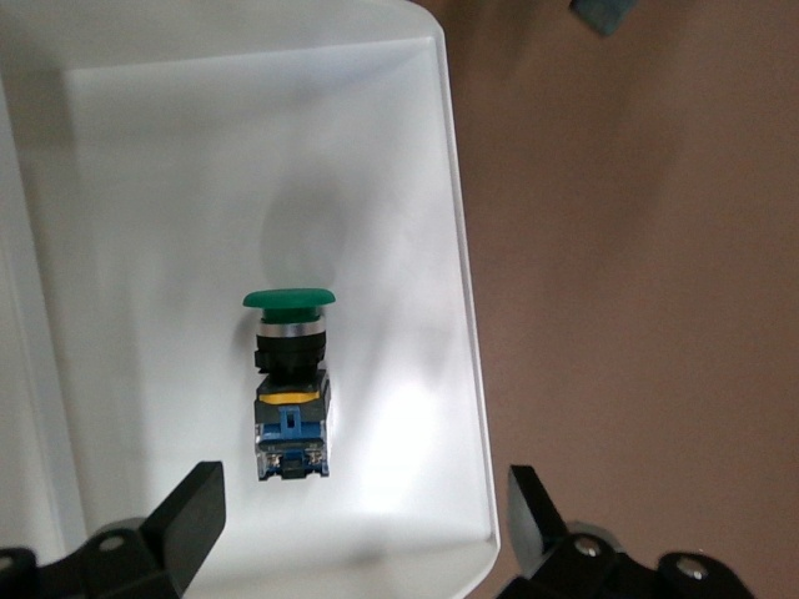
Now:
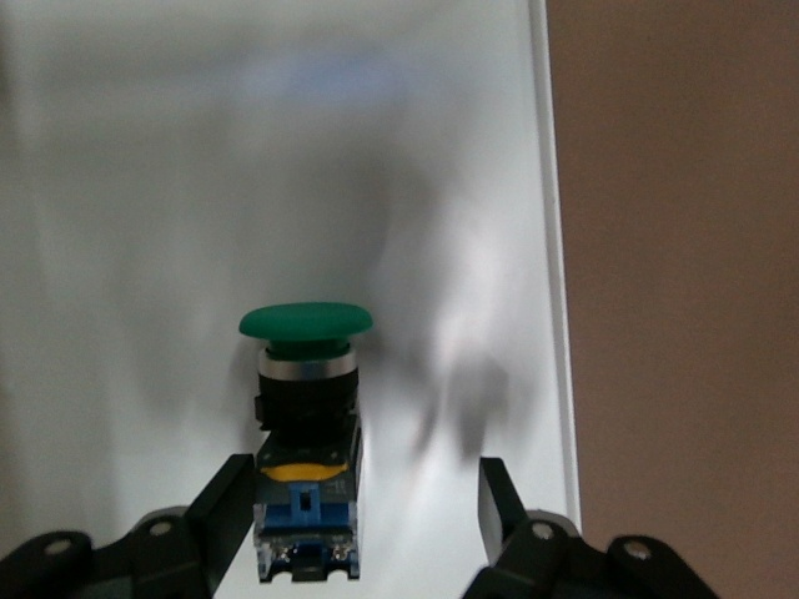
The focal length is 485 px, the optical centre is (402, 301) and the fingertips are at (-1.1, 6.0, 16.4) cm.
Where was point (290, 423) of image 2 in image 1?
[279, 366]
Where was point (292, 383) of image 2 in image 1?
[280, 339]
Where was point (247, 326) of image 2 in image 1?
[248, 301]
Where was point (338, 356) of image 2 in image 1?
[313, 321]
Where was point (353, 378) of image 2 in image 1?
[323, 337]
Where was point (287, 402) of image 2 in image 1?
[277, 352]
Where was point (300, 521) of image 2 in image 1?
[287, 434]
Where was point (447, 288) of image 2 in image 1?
[389, 276]
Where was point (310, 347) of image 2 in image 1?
[292, 314]
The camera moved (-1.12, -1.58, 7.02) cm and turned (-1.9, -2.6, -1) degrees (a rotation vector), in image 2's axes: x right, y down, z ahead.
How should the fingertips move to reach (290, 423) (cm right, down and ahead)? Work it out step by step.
Match in image 1: (279, 366)
Lens distortion: small
Without the rotation = (279, 366) rotated by (1.9, 2.6, 1) degrees = (302, 347)
Shift in y = 347 - 423 = -76 px
Pixels from centre = 347 - 301 = 46 px
Depth = (focal length × move down - pixels from centre × move ahead) / shift = (485 × (-1.58) - 46 × 7.02) / (-76) = (-766.3 - 322.92) / (-76) = -1089.22 / (-76) = 14.3 cm
Right of the camera = (x - centre x) × depth / focal length = (290 - 402) × 14.3 / 485 = -3.3 cm
Down from the camera = (y - centre y) × depth / focal length = (423 - 301) × 14.3 / 485 = 3.6 cm
From the fingertips = (right, down, depth) - fingertips = (-3.3, 3.6, 14.3) - (-1.1, 6.0, 16.4) = (-2.2, -2.4, -2.1) cm
Between the fingers? no
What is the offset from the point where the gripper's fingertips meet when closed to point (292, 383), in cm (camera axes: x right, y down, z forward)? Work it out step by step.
Match in image 1: (280, 339)
Lens distortion: small
Without the rotation = (280, 339) rotated by (1.9, 2.6, 1) degrees = (303, 321)
Shift in y = 321 - 383 = -62 px
Pixels from centre = 321 - 301 = 20 px
Depth = (focal length × move down - pixels from centre × move ahead) / shift = (485 × (-1.58) - 20 × 7.02) / (-62) = (-766.3 - 140.4) / (-62) = -906.7 / (-62) = 14.6 cm
Right of the camera = (x - centre x) × depth / focal length = (292 - 402) × 14.6 / 485 = -3.3 cm
Down from the camera = (y - centre y) × depth / focal length = (383 - 301) × 14.6 / 485 = 2.5 cm
From the fingertips = (right, down, depth) - fingertips = (-3.3, 2.5, 14.6) - (-1.1, 6.0, 16.4) = (-2.2, -3.5, -1.8) cm
Between the fingers? no
